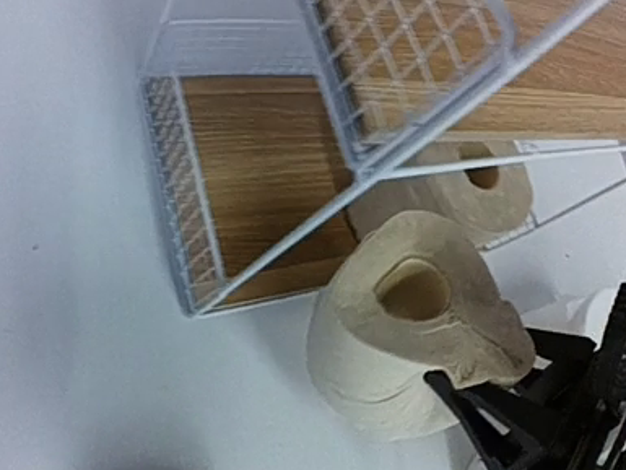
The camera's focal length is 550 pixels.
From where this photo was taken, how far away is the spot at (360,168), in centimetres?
18.4
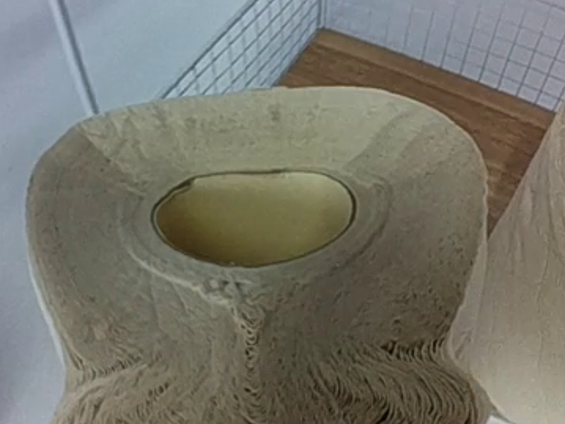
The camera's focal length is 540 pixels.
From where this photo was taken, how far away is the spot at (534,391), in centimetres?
17.8
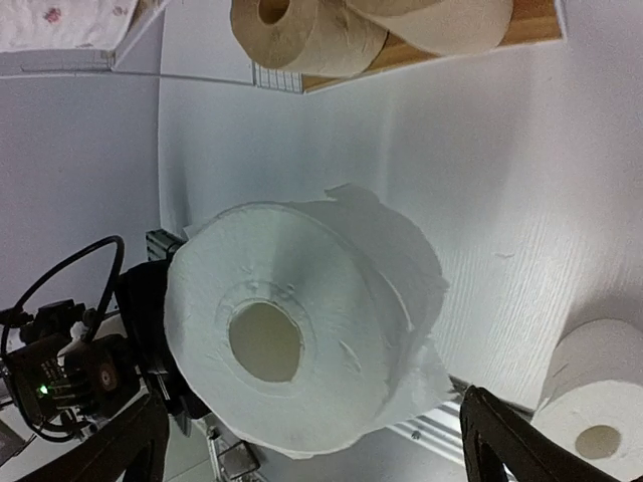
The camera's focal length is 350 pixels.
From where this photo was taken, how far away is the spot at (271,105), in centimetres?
44.4
